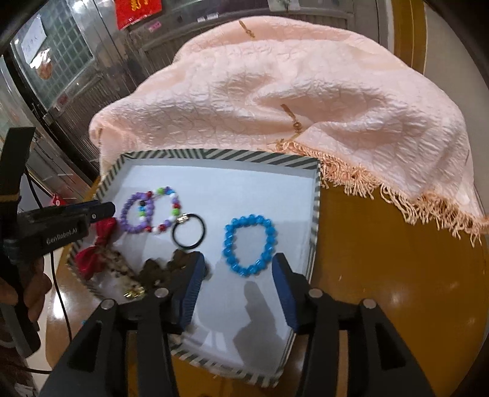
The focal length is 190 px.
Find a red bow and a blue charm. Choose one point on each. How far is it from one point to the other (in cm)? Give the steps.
Red bow: pixel (89, 262), depth ~ 20.3 cm
Blue charm: pixel (252, 219), depth ~ 20.3 cm
Difference in the image plane ~ 24.2 cm
Depth difference = 20.3 - 20.3 = 0.0 cm
Straight-line distance = sqrt(difference in the image plane**2 + depth difference**2) = sqrt(24.2**2 + 0.0**2) = 24.2 cm
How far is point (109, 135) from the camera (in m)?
0.286
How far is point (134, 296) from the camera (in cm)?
17.0
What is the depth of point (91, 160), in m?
0.964
